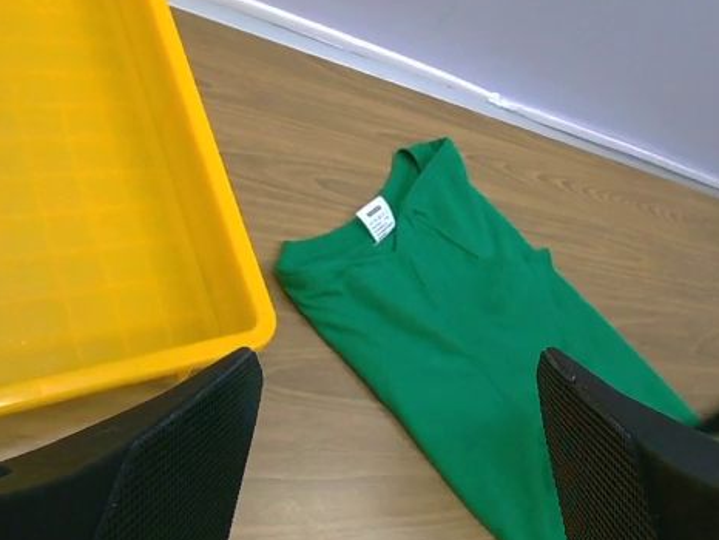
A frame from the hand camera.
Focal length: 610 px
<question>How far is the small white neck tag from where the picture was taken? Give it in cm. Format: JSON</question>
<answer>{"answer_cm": 49.2}</answer>
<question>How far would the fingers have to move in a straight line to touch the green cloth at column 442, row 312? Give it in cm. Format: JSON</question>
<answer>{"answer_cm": 34.6}</answer>
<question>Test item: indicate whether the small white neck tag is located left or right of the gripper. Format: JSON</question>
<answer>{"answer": "left"}</answer>
